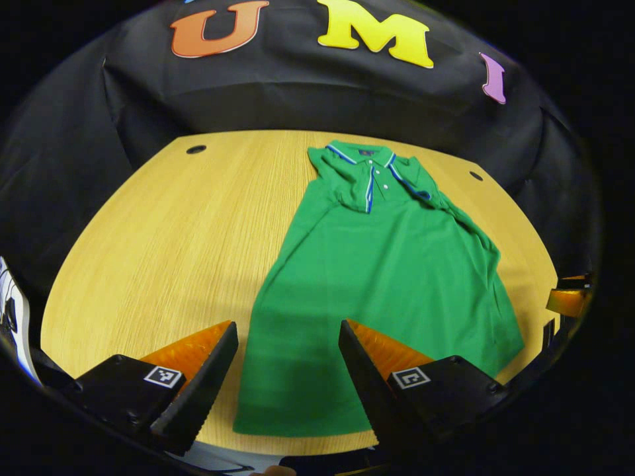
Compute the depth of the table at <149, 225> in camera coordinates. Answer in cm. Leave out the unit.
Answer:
23.8
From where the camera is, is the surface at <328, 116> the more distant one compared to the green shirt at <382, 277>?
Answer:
Yes.
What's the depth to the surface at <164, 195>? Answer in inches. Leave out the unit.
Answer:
11.5
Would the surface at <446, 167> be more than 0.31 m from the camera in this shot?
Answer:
Yes.
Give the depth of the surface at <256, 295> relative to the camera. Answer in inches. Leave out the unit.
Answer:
7.7
